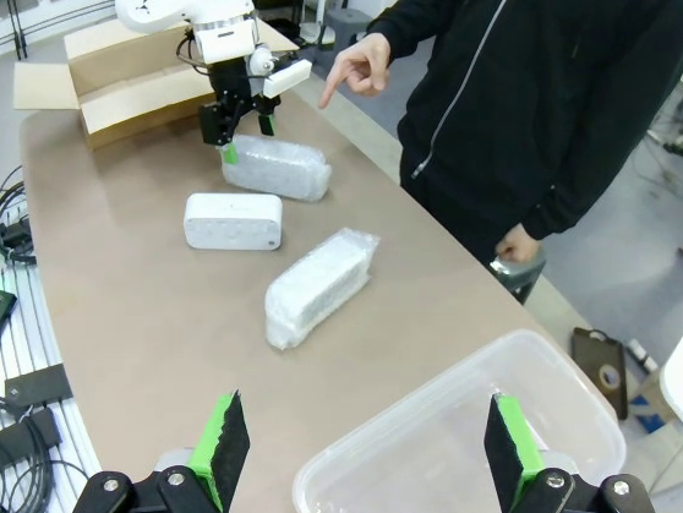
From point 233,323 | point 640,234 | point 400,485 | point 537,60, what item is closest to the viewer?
point 400,485

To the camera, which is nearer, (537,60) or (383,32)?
(537,60)

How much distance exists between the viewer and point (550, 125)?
65.6 cm

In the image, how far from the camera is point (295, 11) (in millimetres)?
2944

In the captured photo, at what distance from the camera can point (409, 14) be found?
72.2cm

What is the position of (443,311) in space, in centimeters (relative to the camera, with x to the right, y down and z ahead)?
(14.3, 7.6, 60.6)

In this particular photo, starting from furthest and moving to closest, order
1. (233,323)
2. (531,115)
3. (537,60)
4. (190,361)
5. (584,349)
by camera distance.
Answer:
(584,349), (531,115), (537,60), (233,323), (190,361)

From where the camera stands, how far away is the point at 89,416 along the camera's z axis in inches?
17.61

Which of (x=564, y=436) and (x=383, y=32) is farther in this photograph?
(x=383, y=32)

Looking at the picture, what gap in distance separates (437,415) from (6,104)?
326.2cm

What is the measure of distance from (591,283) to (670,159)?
7.043 feet

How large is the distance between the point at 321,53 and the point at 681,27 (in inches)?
108.26

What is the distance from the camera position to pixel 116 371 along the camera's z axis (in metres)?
0.489

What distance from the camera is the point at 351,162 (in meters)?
0.797

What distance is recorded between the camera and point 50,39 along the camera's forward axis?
3030 millimetres

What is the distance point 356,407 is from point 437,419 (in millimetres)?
99

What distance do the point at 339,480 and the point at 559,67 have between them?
0.656m

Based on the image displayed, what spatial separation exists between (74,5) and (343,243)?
4.197 metres

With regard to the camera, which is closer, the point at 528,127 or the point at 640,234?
the point at 528,127

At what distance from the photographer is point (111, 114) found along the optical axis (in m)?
0.645

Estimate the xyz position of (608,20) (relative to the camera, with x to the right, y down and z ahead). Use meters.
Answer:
(0.391, -0.352, 0.505)

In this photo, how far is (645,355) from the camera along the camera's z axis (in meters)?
1.665

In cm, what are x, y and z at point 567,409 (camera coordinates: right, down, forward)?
(26.6, 17.7, 45.4)
